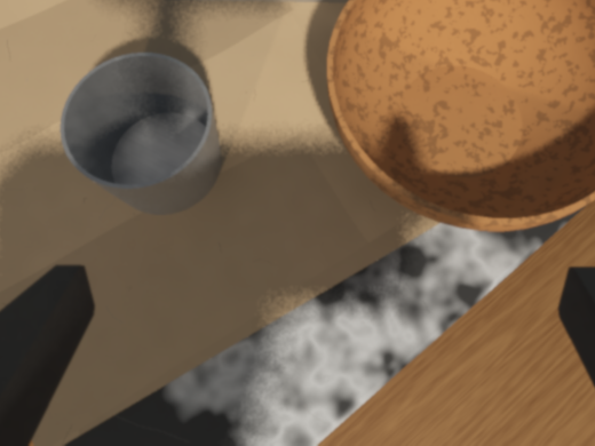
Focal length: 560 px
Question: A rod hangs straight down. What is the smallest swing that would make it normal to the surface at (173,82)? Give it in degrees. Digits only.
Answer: 86

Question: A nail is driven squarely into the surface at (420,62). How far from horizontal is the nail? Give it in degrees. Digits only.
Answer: 61

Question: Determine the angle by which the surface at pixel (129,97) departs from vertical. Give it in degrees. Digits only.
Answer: 5

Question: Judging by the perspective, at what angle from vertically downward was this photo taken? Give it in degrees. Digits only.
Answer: 15

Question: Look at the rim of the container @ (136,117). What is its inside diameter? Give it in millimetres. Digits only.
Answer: 48

